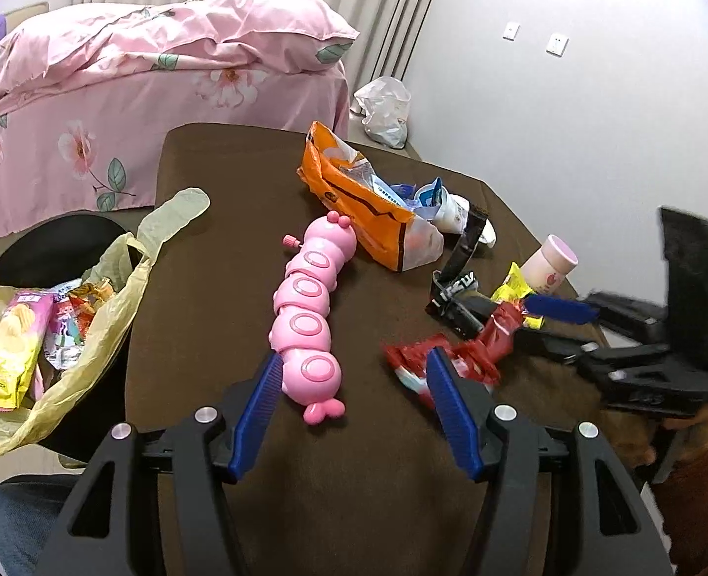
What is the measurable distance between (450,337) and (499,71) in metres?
1.314

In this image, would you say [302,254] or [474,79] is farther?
[474,79]

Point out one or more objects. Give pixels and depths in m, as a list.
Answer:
- pink caterpillar toy (309,313): 0.159 m

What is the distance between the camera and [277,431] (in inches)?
5.28

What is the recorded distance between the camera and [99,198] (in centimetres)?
41.1

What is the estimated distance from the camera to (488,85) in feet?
3.344

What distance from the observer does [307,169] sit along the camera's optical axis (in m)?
0.235

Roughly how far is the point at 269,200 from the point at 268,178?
0.040 m

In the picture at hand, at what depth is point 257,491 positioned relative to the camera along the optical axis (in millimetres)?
110

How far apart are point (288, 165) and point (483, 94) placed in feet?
4.056

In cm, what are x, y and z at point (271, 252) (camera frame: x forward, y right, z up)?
(21.0, -5.9, 2.5)

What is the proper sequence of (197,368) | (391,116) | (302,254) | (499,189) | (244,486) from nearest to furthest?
1. (244,486)
2. (197,368)
3. (302,254)
4. (499,189)
5. (391,116)

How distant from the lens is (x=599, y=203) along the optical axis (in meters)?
0.624

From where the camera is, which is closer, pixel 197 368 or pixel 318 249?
pixel 197 368

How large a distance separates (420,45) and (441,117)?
2.494 feet

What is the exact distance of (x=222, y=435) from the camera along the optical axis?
0.226ft

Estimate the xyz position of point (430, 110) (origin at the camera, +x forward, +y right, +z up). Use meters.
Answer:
(1.502, 0.448, 1.024)

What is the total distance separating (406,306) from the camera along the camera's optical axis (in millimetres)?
227
